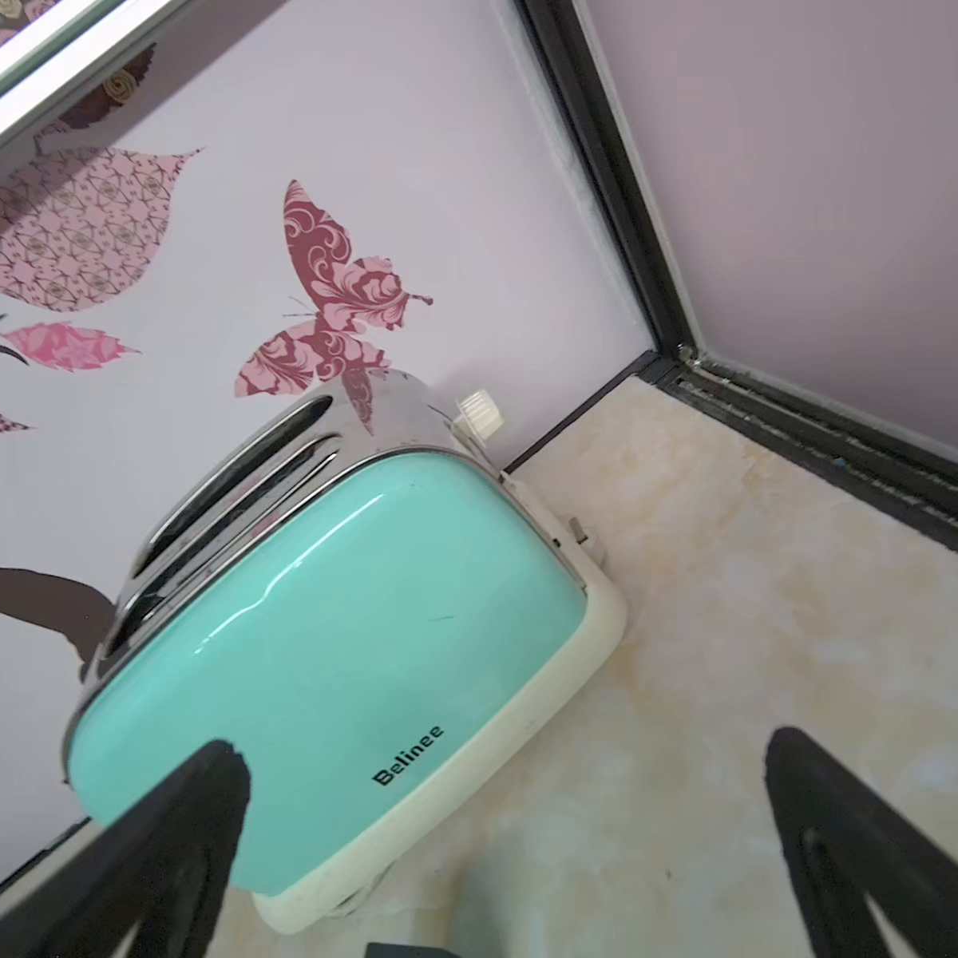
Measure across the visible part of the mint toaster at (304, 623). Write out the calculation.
Physical size ~ 24.6 cm
Endpoints: (184, 498), (470, 795)
Apparent size = sqrt((470 - 184)**2 + (795 - 498)**2) = 412 px
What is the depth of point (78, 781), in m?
0.247
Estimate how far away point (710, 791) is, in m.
0.264
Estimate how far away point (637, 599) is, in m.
0.360
